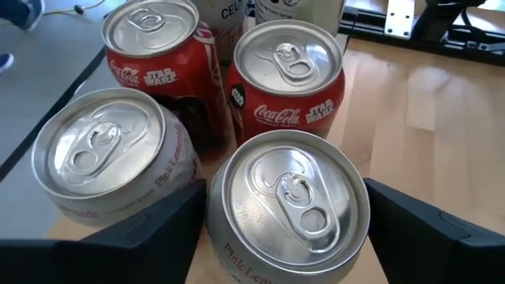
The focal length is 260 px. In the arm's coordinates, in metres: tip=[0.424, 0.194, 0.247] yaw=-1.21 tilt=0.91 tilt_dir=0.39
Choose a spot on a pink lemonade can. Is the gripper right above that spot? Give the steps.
Pink lemonade can: pixel (288, 200)
Going straight down, the gripper lands at: (278, 189)
Offset right in the image ≈ 0.002 m
Offset up in the image ≈ -0.011 m
Image right, in the arm's axes = (cos(yaw), sin(yaw)) = (cos(-1.21), sin(-1.21)) = (0.353, -0.936)
Image up, in the arm's axes = (-sin(yaw), cos(yaw)) = (0.936, 0.353)
Move = offset right × image right + offset up × image up = 0.002 × (0.353, -0.936) + (-0.011) × (0.936, 0.353) = (-0.010, -0.006) m
New position = tip + move = (0.424, 0.194) + (-0.010, -0.006) = (0.414, 0.188) m
Distance to move = √((-0.010)² + (-0.006)²) = 0.012 m
Lined up (within 0.02 m)? 0.012 < 0.02, so yes
